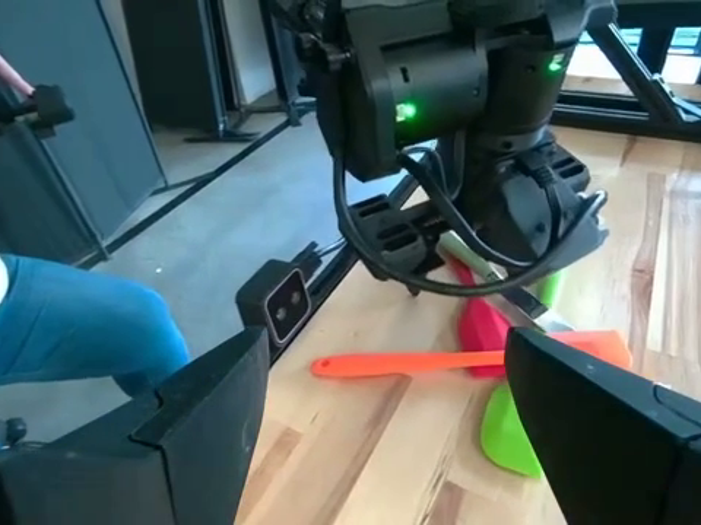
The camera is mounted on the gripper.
I'm trying to figure out if the spot at pixel <641, 274> or the spot at pixel <250, 222> is closer to the camera. Which? Answer in a sentence. The spot at pixel <641, 274> is nearer the lens.
depth of the spot at pixel <327, 454>
A rough figure will do. Answer in a sentence. I'd say 28 centimeters.
More than 72 centimeters between the camera and the spot at pixel <479, 236>? No.
distance camera the spot at pixel <618, 465>
A rough figure will do. Answer in a sentence. The camera is 7 centimeters from the spot at pixel <618, 465>.
Is the distance from the camera to the spot at pixel <373, 37> smaller than the distance from the camera to the spot at pixel <215, 118>? Yes.
Using depth, how far is the spot at pixel <479, 236> from the spot at pixel <641, 274>? A rough figure will do. Tell me briefly. About 17 centimeters.
